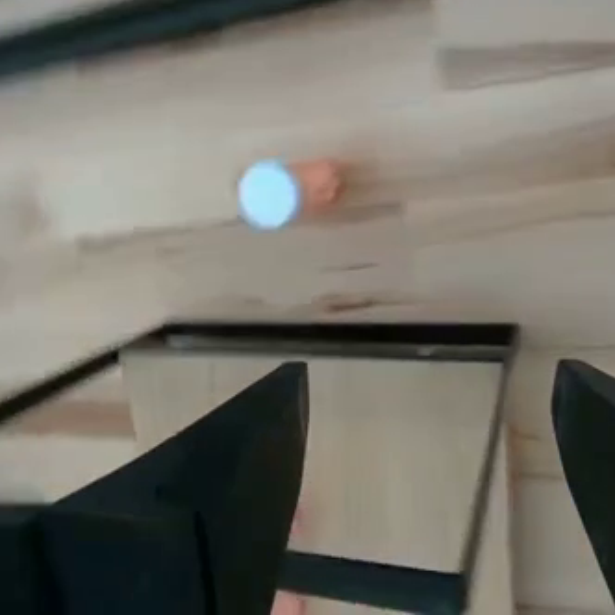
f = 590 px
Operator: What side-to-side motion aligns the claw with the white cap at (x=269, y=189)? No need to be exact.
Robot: left 54 millimetres
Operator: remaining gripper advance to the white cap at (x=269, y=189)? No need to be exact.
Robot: 161 millimetres
